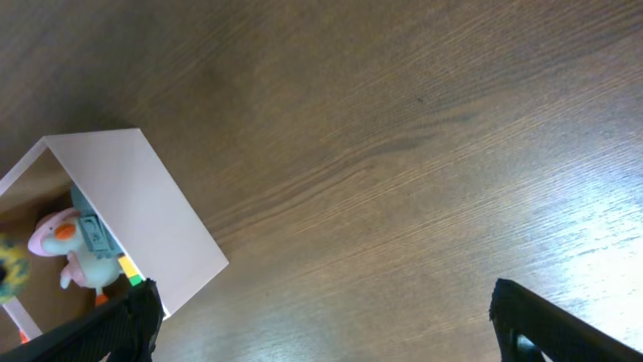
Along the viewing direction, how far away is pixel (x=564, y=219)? About 28.0 cm.
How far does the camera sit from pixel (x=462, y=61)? About 27.3 cm.
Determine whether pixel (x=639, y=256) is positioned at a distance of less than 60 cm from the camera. Yes.
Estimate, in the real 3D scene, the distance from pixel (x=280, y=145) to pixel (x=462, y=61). About 18.1 cm.
